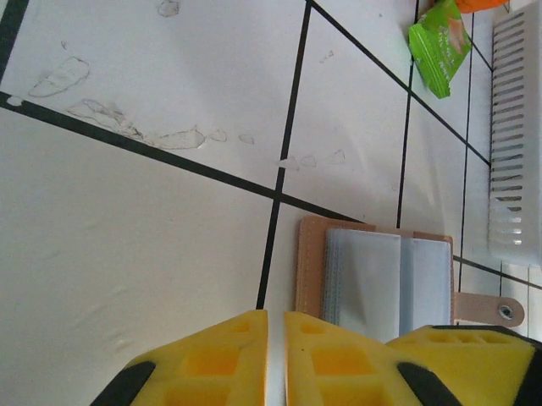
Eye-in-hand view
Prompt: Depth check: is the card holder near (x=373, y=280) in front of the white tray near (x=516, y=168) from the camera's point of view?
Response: Yes.

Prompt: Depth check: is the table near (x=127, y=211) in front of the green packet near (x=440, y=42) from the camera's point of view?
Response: Yes.

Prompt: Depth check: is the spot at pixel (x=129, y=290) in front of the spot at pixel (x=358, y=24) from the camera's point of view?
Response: Yes.

